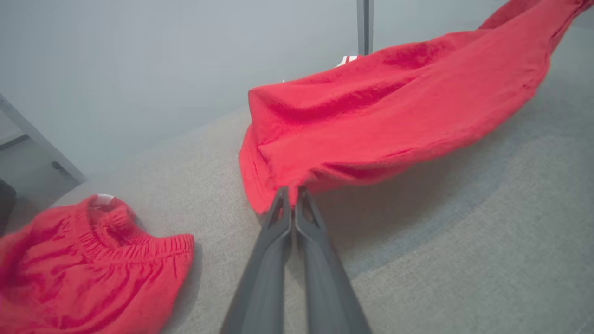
the bunched red garment at (88, 269) depth (from camera) - 17 centimetres.
farther-by the spot at (198, 24) vs the spot at (167, 175) - 23 centimetres.
the spot at (180, 22) depth estimate - 51 centimetres.
the spot at (389, 195) / the bunched red garment at (88, 269) distance - 25 centimetres.
depth to the spot at (41, 296) - 15 centimetres.
estimated depth of the spot at (164, 265) - 17 centimetres.
depth reading for the spot at (389, 195) - 21 centimetres.
sensor-to-spot at (37, 247) distance - 18 centimetres.
